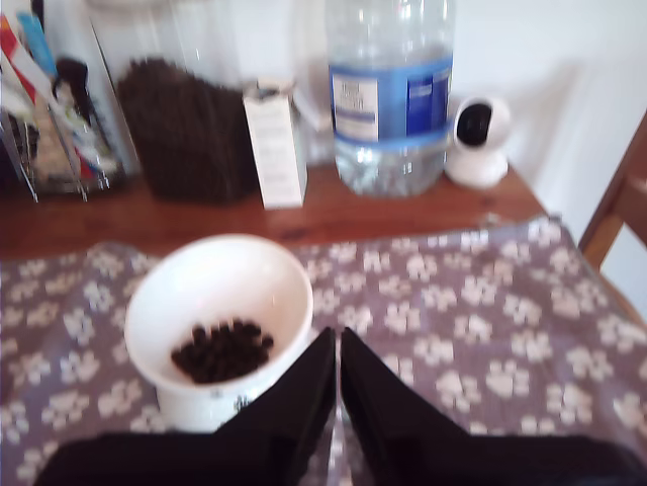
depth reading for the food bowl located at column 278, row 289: 35 cm
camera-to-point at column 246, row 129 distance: 61 cm
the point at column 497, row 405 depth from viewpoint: 32 cm
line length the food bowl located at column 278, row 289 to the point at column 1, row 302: 32 cm
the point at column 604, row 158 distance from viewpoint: 71 cm
